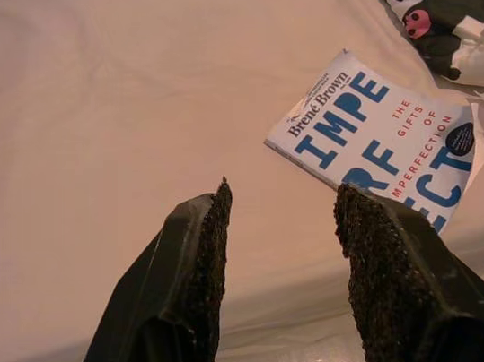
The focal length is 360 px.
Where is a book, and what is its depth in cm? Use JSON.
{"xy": [364, 132], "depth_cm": 40.6}
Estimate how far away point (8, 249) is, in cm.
35.6
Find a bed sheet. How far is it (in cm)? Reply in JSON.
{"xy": [124, 84], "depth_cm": 46.7}
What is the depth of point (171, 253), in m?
0.07
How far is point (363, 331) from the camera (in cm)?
8.3
